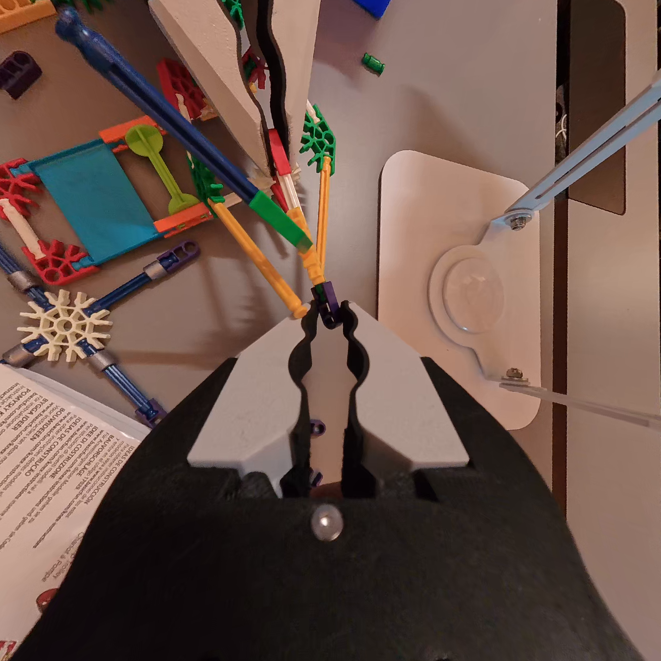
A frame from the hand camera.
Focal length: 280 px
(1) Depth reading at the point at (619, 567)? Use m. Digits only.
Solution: 0.285
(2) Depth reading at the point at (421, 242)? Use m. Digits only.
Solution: 0.224
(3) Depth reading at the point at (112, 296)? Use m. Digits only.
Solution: 0.154
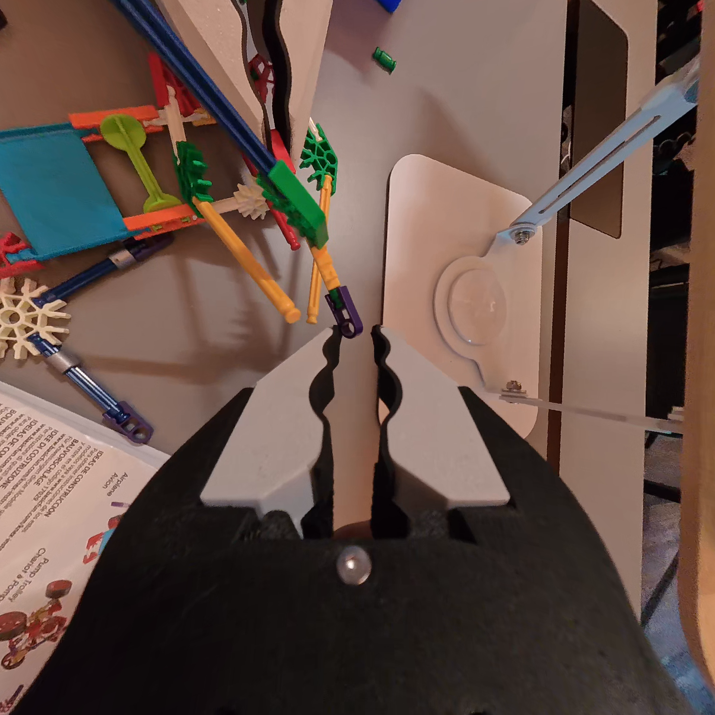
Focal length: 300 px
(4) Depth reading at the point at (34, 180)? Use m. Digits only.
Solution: 0.135
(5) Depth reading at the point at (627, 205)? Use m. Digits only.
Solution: 0.358
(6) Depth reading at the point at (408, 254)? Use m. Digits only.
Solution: 0.229
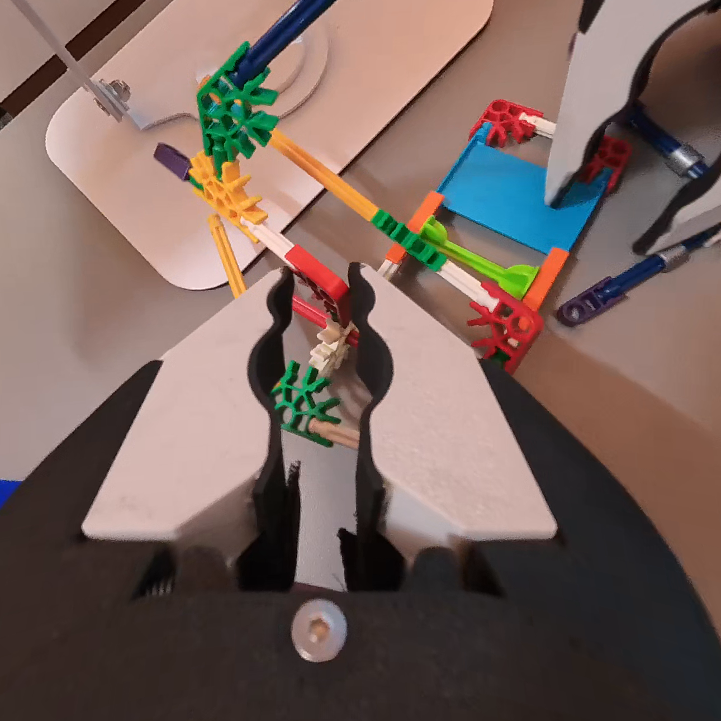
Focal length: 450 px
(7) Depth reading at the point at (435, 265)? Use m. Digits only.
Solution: 0.162
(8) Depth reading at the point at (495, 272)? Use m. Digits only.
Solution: 0.182
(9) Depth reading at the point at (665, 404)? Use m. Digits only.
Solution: 0.177
